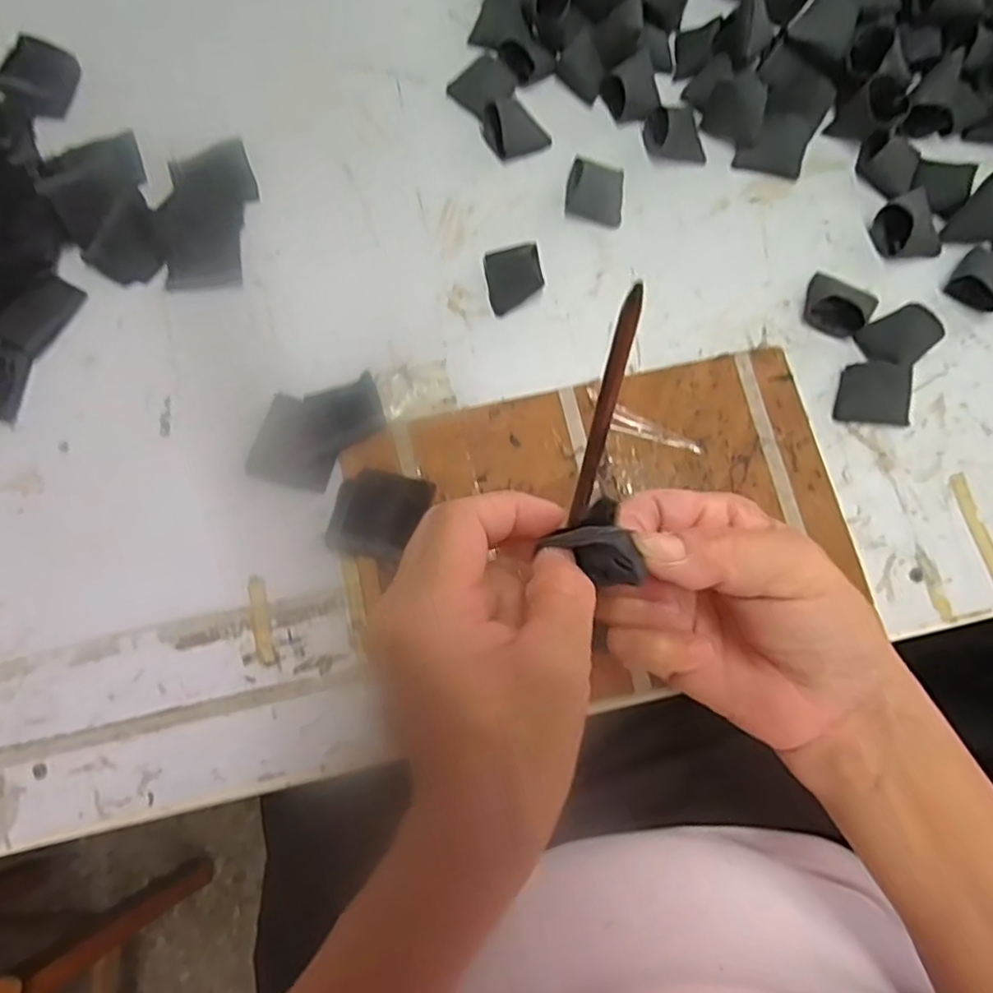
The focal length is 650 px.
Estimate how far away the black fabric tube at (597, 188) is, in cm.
42.9
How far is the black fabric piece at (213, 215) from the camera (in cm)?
43.6
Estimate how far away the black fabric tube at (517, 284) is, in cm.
41.2
